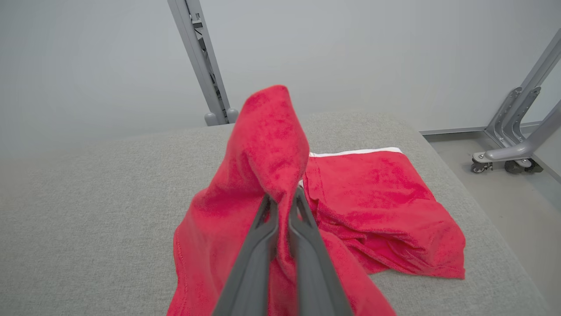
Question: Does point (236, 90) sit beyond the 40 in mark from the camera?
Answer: No.

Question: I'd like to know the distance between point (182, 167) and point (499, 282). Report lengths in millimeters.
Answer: 396 mm.

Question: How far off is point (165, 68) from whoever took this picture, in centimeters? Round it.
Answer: 57 cm.

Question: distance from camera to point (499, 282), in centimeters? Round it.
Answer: 19 cm.

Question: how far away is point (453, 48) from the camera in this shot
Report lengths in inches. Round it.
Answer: 23 in.

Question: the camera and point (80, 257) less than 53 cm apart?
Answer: Yes.

